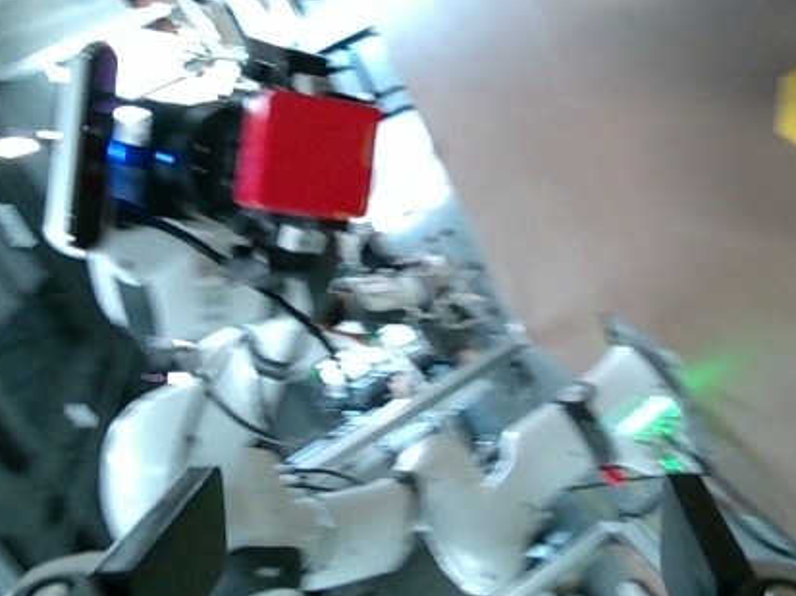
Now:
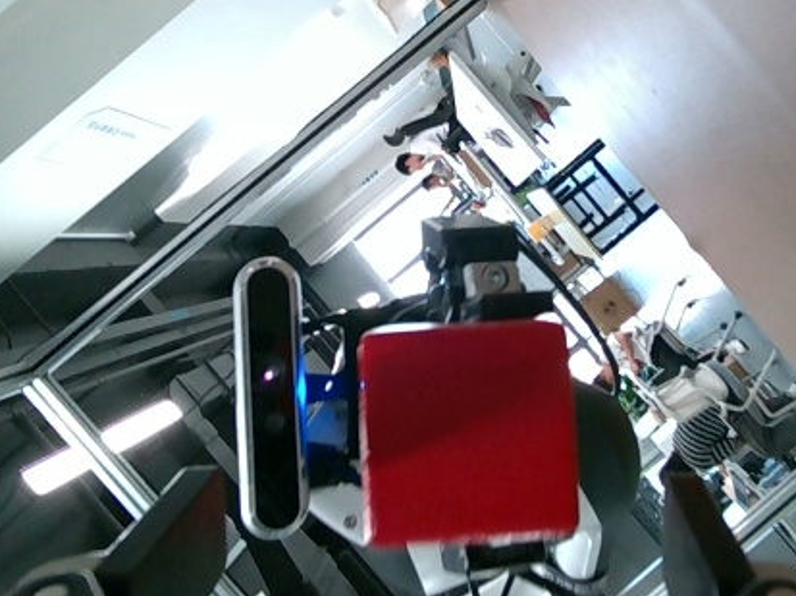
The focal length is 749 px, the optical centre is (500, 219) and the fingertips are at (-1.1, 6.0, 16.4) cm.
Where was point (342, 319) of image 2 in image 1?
[148, 104]
